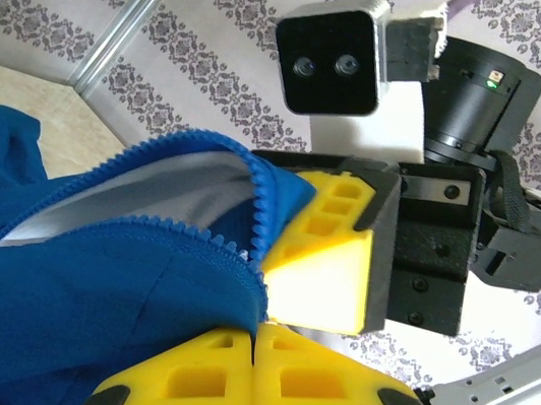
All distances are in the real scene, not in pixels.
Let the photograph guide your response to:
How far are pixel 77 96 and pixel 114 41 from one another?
0.137 meters

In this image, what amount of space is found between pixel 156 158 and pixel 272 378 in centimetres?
7.4

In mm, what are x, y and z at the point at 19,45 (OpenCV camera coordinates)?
(-424, -267, 647)

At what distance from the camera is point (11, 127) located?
0.437m

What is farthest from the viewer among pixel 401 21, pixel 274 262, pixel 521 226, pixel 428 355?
pixel 428 355

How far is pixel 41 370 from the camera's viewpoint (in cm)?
8.0

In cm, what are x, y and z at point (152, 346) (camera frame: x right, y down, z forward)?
(-2.5, 3.1, 8.5)

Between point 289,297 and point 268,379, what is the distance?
50 mm

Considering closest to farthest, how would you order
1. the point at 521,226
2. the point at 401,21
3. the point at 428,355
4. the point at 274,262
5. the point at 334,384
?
the point at 334,384
the point at 274,262
the point at 401,21
the point at 521,226
the point at 428,355

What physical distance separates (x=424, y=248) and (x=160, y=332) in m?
0.121

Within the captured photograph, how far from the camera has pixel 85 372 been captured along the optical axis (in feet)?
0.281

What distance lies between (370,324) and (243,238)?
0.056 metres

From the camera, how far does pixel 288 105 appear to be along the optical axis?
0.178 m

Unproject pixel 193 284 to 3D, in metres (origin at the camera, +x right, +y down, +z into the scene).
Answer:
(-0.017, 0.018, 0.086)

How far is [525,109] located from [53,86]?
0.722m

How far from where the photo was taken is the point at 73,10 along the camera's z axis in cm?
67.7

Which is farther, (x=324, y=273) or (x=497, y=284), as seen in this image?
(x=497, y=284)

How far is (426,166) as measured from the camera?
175mm

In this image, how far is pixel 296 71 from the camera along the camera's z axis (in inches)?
6.62

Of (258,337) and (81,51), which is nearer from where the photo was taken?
(258,337)

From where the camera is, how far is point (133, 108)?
798 mm

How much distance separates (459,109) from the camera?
0.220m

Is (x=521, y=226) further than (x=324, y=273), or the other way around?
(x=521, y=226)
